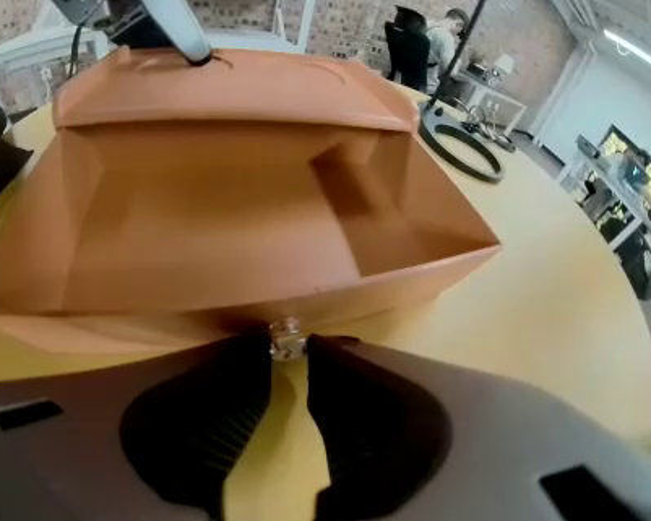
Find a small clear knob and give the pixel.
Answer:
(288, 335)

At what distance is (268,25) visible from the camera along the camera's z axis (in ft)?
5.382

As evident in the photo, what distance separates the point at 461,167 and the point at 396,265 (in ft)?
0.709

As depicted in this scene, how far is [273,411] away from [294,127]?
0.599 feet

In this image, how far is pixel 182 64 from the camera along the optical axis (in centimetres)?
14.1

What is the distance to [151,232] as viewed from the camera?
5.00 inches

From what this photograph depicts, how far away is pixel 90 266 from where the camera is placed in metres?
0.104

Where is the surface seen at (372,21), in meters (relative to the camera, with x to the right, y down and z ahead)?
(0.645, -2.624, 1.955)

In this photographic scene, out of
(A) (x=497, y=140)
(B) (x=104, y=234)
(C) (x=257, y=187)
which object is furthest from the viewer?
(A) (x=497, y=140)

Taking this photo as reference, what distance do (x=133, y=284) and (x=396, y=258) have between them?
16.6 cm

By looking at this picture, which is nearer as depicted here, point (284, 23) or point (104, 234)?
point (104, 234)

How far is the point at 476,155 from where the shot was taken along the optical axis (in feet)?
1.135

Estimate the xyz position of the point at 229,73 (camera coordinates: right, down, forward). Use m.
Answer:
(-0.072, -0.144, 0.144)

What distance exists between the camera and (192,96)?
115mm

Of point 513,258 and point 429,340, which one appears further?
point 513,258

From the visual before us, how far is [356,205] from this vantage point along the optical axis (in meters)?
0.188

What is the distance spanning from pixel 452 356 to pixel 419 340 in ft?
0.085

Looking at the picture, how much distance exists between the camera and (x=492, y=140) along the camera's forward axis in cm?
41.7
